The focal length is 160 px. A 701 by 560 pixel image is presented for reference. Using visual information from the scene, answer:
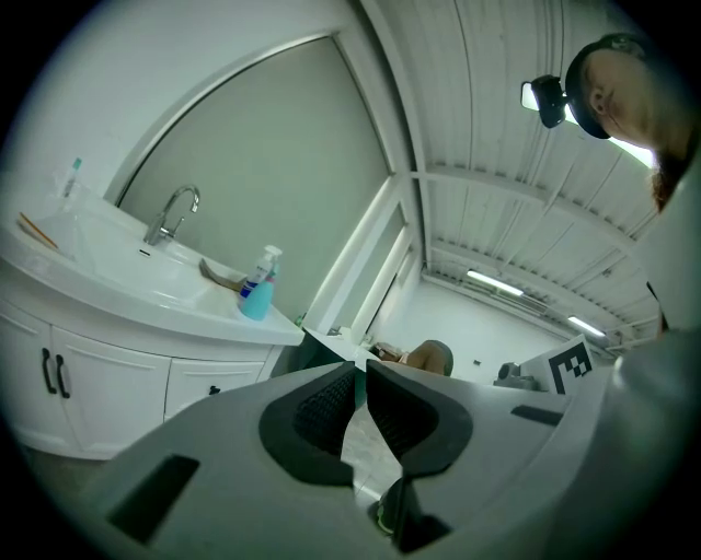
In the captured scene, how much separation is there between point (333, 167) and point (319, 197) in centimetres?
27.8

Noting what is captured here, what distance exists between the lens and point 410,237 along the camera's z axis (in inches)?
105.58

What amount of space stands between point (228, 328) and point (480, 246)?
3.565 meters

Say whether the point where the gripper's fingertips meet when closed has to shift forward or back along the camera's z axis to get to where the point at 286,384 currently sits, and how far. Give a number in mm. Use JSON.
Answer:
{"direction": "back", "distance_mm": 36}

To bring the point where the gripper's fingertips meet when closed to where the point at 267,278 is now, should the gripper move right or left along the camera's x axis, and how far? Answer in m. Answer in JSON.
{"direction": "left", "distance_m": 0.297}

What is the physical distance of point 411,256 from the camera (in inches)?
134.84

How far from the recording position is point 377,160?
1.548 metres

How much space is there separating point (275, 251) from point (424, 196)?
224.1cm

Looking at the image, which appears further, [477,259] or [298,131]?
[477,259]

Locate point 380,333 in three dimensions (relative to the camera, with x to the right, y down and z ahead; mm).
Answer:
(521, 1065, 3202)

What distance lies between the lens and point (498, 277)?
2.651 meters

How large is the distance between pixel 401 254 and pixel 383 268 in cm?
37.7

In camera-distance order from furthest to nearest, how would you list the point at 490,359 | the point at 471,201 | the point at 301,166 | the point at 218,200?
the point at 490,359
the point at 471,201
the point at 301,166
the point at 218,200

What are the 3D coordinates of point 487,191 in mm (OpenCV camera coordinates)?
(1696, -1124, 1624)

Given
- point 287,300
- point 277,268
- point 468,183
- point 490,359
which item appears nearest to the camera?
point 277,268

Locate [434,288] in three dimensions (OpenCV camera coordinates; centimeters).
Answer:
(220.3, 23.0, 431.9)

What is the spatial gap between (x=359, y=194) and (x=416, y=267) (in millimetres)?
2593

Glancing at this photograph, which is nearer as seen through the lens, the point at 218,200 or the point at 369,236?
the point at 218,200

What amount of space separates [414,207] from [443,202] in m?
0.473

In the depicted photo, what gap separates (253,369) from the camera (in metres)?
0.459

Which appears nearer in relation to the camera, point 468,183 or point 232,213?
point 232,213

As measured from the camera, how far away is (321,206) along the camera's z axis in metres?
1.259

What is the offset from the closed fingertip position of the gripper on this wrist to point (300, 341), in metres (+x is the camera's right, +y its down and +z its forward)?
(-0.200, 0.168, 0.446)

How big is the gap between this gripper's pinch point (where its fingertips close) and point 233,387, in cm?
58.2

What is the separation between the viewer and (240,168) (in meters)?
0.694

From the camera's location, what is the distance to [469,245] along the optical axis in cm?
280.0

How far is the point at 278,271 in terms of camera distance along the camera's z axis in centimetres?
117.8
